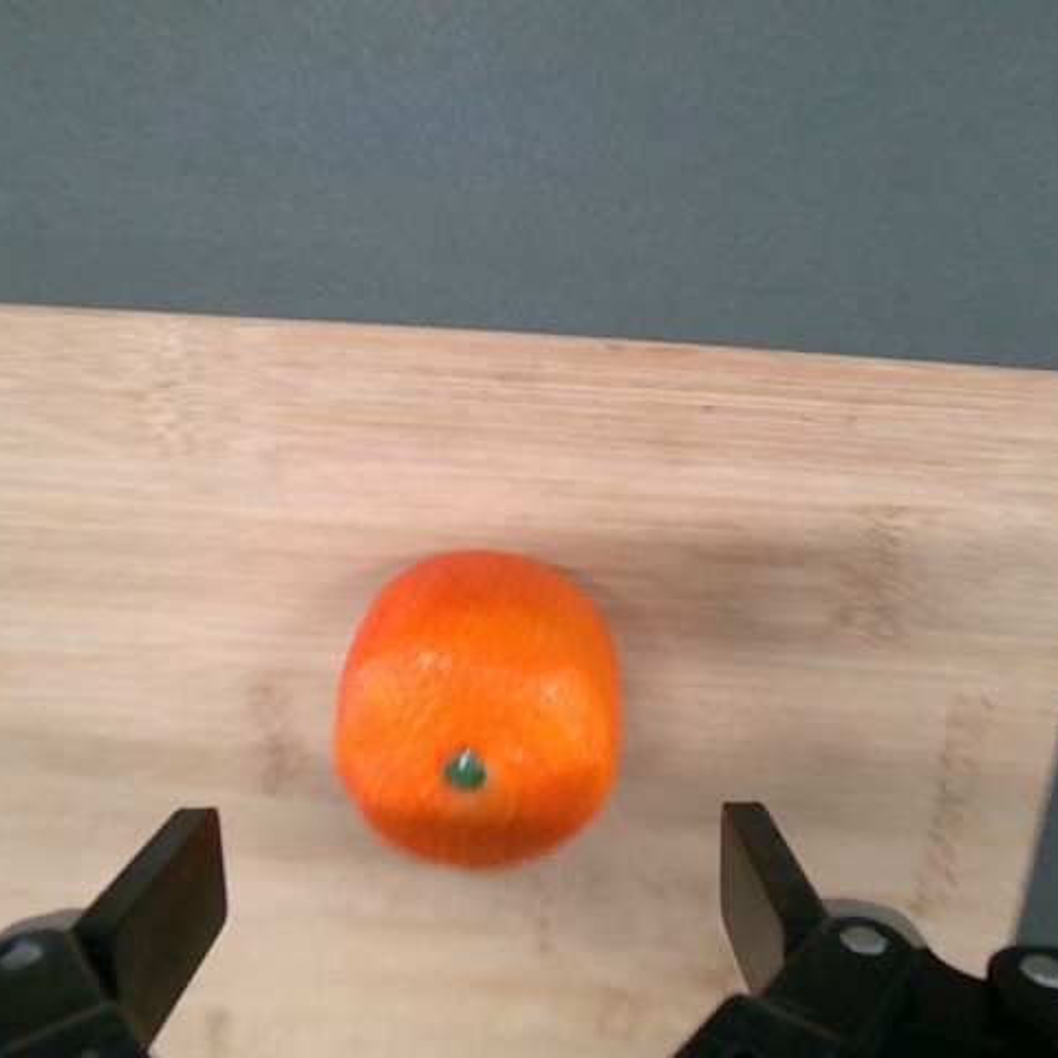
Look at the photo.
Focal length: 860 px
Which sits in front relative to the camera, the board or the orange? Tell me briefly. Comparing the board with the orange, the nearer to the camera is the orange.
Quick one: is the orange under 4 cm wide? No.
